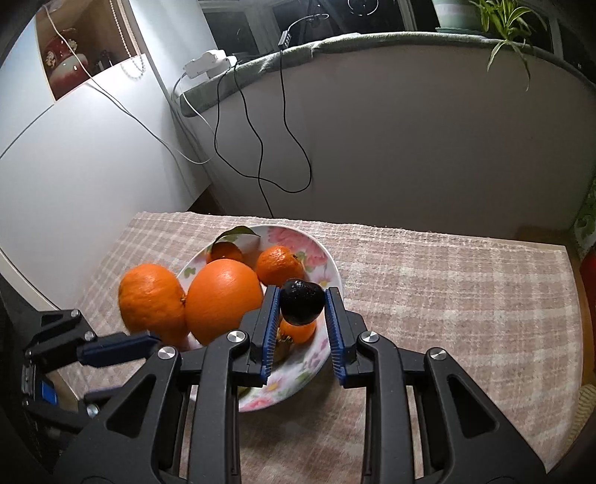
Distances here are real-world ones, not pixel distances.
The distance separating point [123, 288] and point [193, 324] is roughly 0.062 m.
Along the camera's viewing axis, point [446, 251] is 0.186 m out.
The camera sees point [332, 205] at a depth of 0.617 m.
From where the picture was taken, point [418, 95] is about 0.321 m away.
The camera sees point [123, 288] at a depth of 0.133 m.
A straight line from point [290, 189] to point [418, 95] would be 0.404 m long.
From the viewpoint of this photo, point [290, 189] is 0.616 m away.
